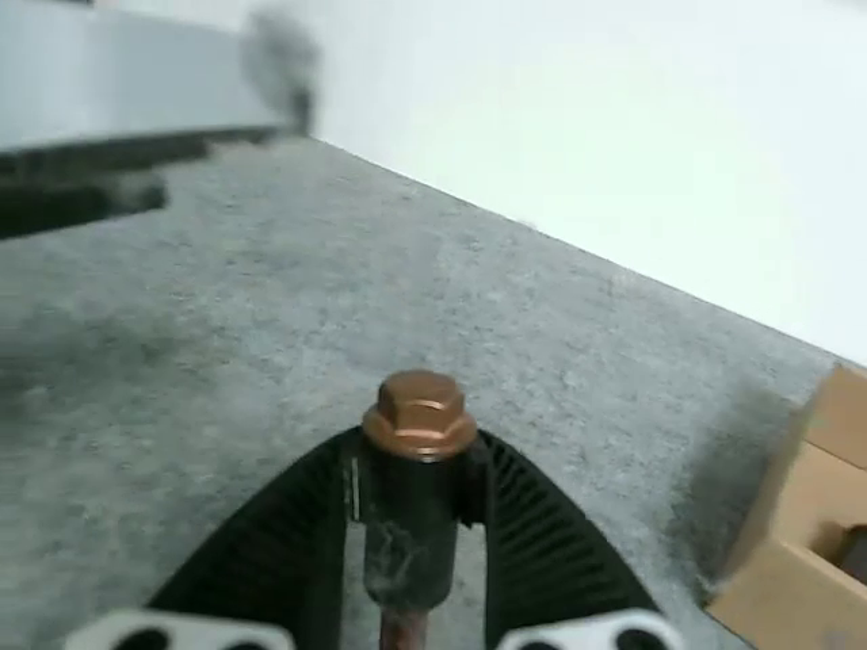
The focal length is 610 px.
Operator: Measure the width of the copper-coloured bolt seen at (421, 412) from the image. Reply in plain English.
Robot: I'd say 2.0 centimetres.
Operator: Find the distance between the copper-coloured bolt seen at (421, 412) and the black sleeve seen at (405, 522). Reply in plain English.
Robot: Looks like 2.1 centimetres.
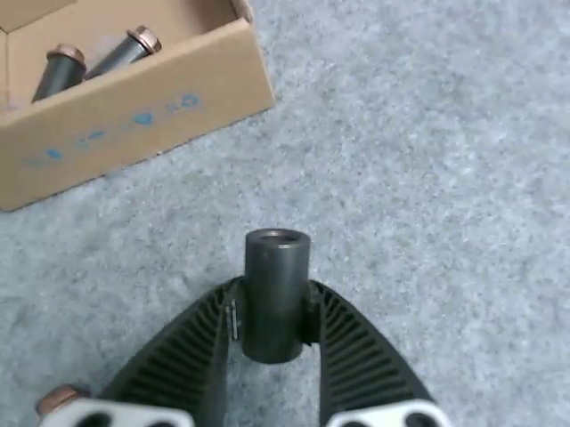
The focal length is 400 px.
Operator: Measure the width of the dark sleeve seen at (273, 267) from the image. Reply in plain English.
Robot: I'd say 1.7 centimetres.
